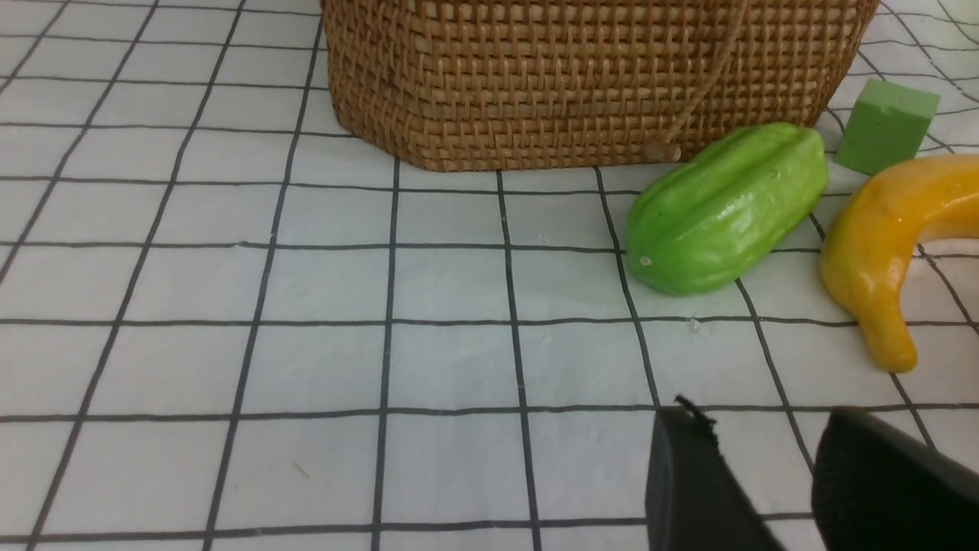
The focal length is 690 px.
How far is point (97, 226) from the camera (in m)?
0.28
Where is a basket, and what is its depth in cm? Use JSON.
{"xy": [505, 85], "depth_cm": 29.9}
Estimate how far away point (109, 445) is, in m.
0.22
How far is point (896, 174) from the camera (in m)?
0.30
